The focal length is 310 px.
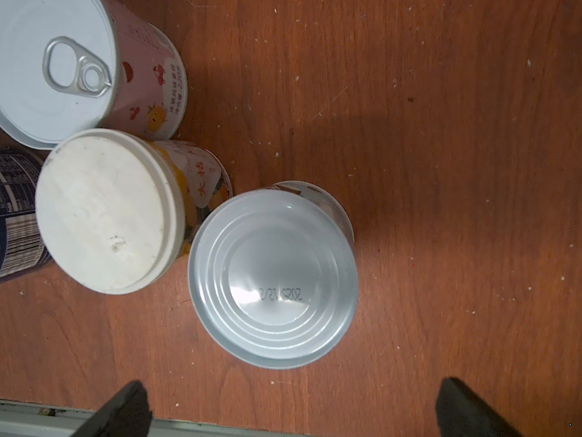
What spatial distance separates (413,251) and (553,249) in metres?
0.073

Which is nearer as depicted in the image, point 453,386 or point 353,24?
point 453,386

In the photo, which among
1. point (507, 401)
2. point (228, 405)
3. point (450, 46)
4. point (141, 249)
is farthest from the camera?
point (228, 405)

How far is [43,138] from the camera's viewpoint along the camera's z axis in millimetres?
145

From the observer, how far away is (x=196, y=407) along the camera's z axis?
0.226m

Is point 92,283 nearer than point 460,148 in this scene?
Yes

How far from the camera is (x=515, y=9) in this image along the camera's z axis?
15.6 centimetres

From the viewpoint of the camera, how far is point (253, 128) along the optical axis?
0.616ft

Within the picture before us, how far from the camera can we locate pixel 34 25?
0.137 m

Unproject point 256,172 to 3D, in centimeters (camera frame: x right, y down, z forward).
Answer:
(-2.1, -2.7, 19.2)

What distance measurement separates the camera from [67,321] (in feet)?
0.767

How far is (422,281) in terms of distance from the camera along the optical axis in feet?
0.605

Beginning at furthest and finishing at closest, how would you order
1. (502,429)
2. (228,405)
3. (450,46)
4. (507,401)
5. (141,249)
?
(228,405), (507,401), (450,46), (141,249), (502,429)

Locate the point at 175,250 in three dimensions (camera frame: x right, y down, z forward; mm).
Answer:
(-48, 12, 131)

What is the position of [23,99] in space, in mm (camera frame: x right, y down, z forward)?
(-122, -51, 144)

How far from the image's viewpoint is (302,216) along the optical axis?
0.414 ft

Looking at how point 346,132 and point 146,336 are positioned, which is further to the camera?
point 146,336

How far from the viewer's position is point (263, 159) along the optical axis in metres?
0.190

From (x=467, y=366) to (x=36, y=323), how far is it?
0.998ft

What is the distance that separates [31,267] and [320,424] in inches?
8.44

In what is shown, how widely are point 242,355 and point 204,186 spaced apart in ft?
0.259

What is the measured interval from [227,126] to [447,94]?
12.5 centimetres

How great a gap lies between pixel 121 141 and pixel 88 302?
15.6cm
